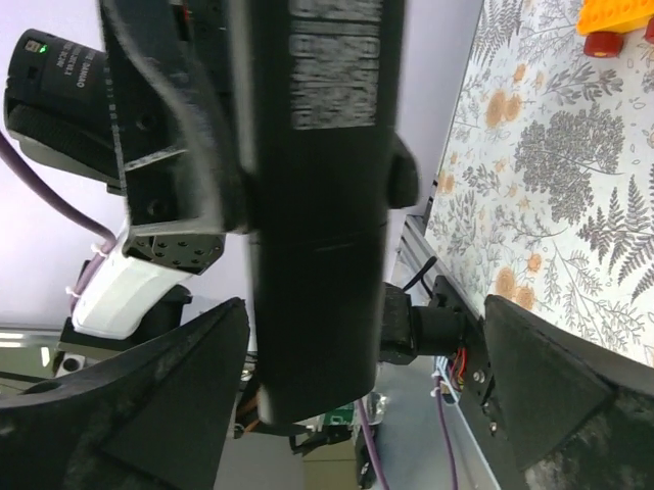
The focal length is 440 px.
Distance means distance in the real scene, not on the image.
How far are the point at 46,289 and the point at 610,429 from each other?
0.94 meters

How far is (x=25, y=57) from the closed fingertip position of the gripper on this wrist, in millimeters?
197

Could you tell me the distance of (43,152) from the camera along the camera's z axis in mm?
249

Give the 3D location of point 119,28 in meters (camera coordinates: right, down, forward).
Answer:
(-0.061, -0.064, 0.137)

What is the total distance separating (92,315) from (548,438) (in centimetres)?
42.5

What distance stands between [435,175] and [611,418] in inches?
27.74

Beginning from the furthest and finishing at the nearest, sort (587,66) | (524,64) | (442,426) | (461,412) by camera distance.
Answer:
(442,426) → (461,412) → (524,64) → (587,66)

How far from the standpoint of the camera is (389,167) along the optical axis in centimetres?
11.0

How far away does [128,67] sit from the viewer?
0.509ft

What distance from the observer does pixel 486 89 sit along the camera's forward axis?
1.816 feet

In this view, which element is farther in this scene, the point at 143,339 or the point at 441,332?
the point at 441,332

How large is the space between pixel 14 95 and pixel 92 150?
0.04 metres

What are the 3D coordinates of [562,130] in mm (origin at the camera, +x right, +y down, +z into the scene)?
(222, -109, 398)

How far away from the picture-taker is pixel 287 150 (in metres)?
0.10

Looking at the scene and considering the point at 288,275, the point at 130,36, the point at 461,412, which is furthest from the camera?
the point at 461,412

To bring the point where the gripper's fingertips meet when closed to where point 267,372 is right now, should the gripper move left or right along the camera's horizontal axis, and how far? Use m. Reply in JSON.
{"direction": "left", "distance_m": 0.030}

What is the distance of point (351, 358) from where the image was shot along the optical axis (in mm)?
128

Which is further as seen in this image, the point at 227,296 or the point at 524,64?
the point at 227,296

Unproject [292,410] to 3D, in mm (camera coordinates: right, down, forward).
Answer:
(-10, 48, 129)

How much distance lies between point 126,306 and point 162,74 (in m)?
0.34

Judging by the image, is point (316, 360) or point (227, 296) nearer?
point (316, 360)

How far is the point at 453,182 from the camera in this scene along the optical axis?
2.070 ft

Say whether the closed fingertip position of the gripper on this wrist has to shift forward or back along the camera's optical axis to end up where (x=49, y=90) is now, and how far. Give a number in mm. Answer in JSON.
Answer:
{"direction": "forward", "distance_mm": 71}

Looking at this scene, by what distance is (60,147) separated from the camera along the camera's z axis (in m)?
0.24

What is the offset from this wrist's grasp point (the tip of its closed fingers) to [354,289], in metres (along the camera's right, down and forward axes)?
(-0.006, -0.008, -0.030)

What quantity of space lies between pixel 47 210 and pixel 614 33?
815mm

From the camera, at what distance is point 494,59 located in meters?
0.54
